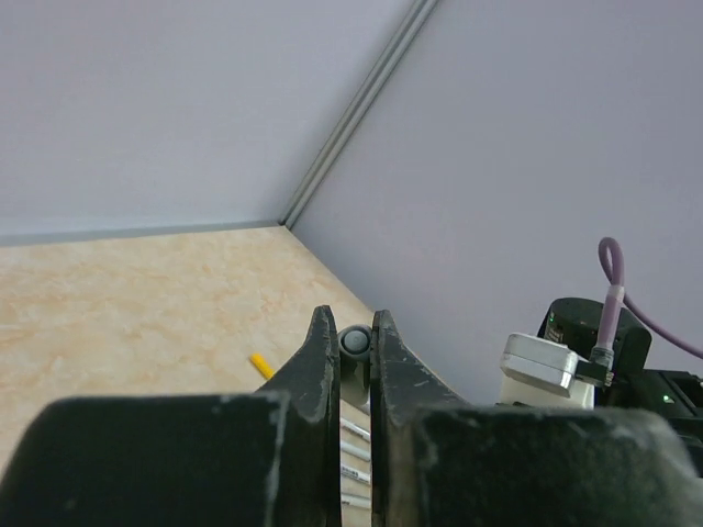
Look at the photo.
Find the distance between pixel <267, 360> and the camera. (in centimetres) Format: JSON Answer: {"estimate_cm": 56.2}
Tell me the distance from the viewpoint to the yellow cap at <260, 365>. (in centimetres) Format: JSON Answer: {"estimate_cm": 53.9}
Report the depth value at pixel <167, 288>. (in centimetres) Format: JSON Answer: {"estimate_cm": 55.9}
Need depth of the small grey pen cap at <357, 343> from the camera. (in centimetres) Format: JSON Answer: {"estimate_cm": 11.0}
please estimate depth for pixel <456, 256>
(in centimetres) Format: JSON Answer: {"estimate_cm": 80.2}
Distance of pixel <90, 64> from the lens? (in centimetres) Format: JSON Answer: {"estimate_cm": 43.5}
